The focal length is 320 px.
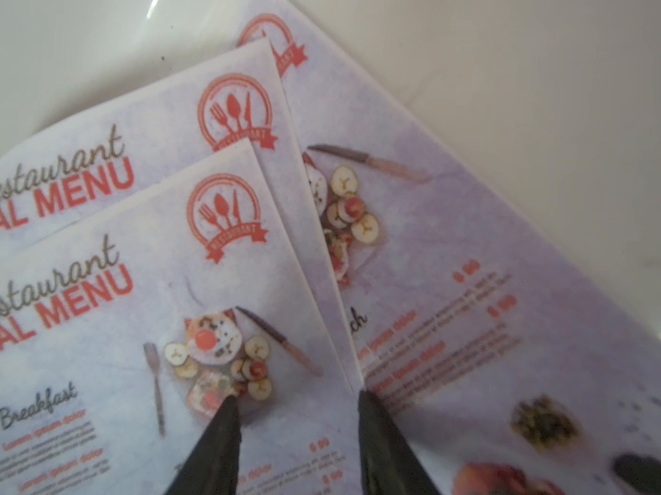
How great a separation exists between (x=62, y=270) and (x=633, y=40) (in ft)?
0.472

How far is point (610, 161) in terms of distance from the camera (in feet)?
0.218

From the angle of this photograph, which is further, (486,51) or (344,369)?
(344,369)

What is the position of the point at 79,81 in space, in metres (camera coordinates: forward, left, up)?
(0.092, 0.081, 0.050)

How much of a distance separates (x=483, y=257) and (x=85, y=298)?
111 mm

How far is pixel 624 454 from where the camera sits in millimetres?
77

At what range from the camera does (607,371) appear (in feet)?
0.245

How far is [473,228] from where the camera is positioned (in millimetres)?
78

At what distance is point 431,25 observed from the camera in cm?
7.1

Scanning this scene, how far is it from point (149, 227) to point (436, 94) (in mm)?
83

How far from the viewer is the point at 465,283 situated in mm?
82

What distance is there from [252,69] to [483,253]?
7.4 cm

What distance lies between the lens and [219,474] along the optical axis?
7.3 centimetres

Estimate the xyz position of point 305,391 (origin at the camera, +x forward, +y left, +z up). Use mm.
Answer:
(96, 8, -40)

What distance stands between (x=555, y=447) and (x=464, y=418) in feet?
0.064

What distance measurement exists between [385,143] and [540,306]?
5.0cm

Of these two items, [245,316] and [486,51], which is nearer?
[486,51]

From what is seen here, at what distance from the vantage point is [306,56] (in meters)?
0.081

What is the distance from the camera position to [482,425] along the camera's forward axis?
0.294 ft

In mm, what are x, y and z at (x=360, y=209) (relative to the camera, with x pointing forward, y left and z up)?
(86, -7, 10)
